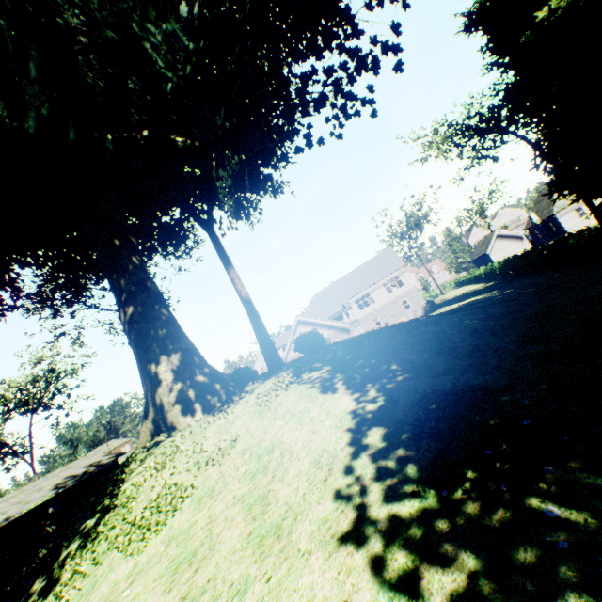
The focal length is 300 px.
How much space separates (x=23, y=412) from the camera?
4266cm

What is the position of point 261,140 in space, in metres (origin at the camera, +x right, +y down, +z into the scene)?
(-1.96, -8.06, 15.13)

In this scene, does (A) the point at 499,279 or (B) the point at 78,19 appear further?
(A) the point at 499,279

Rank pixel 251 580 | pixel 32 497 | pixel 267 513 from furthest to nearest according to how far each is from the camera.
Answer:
pixel 32 497 > pixel 267 513 > pixel 251 580

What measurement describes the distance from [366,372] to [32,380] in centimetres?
4936

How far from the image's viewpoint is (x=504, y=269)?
34.3m

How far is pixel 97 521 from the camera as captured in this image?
25.3ft

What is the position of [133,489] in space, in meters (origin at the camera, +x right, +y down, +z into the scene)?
(-4.49, 5.04, 8.05)

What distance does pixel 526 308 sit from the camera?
30.5 feet

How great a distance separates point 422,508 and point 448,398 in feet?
8.30

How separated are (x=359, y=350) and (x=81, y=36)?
490 inches

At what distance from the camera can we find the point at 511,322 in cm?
813

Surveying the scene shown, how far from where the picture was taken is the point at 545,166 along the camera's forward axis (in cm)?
2508

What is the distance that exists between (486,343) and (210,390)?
9.43 meters

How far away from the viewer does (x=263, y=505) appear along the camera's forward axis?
4957mm

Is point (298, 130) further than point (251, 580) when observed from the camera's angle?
Yes

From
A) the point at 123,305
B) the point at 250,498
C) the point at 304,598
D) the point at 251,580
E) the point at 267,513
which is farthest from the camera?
the point at 123,305

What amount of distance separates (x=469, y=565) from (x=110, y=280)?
44.6 feet

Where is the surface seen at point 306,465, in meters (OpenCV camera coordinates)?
(0.10, 3.02, 5.54)

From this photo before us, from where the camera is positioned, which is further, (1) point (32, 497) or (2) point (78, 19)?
(1) point (32, 497)

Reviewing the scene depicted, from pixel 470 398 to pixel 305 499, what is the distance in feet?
10.5

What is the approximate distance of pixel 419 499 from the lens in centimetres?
355

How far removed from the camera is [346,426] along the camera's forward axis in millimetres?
6227
